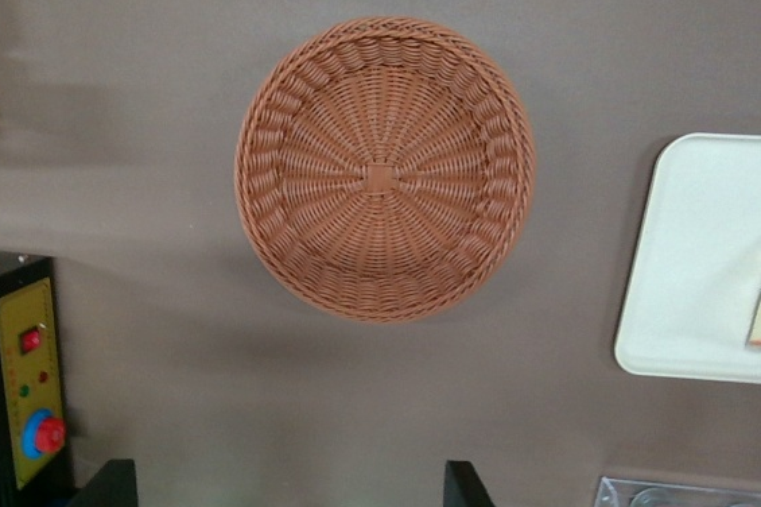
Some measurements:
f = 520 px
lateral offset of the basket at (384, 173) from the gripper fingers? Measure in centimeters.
right 6.8

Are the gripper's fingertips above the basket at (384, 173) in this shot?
no

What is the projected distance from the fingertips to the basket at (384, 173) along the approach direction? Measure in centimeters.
41.2

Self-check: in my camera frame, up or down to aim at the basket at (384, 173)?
up

